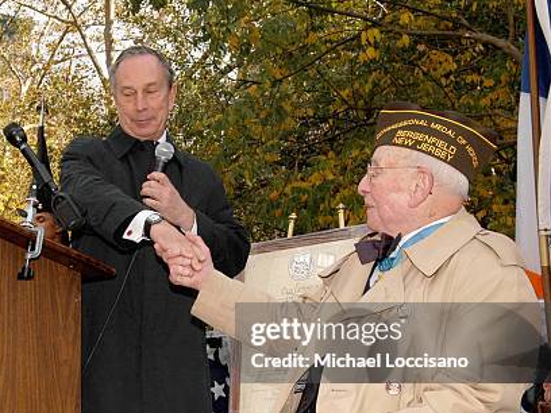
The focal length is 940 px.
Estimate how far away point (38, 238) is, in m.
2.752
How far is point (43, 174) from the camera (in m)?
2.824
